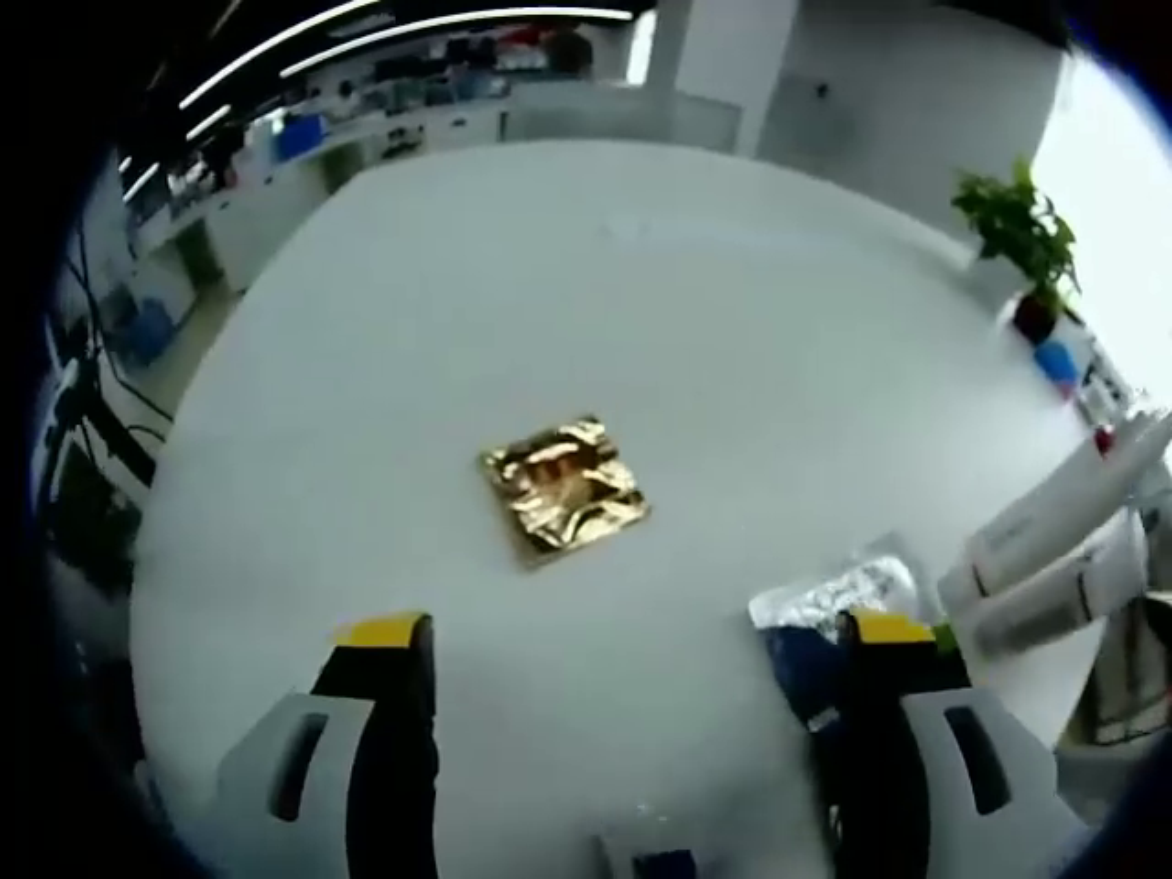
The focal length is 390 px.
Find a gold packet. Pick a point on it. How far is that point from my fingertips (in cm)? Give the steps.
Where the fingertips would meet: pixel (615, 600), depth: about 12.4 cm
Gold packet: pixel (568, 493), depth: about 17.6 cm
Ahead = object depth - fingertip depth = 17.6 - 12.4 = 5.2 cm
Right of the fingertips: about -2.2 cm
Down from the fingertips: about -3.1 cm
Straight-line distance = sqrt(ahead^2 + right^2 + down^2) = sqrt(5.2^2 + (-2.2)^2 + (-3.1)^2) = 6.4 cm
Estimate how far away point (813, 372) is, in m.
0.25
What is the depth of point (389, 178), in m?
0.47
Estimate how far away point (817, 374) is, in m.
0.25
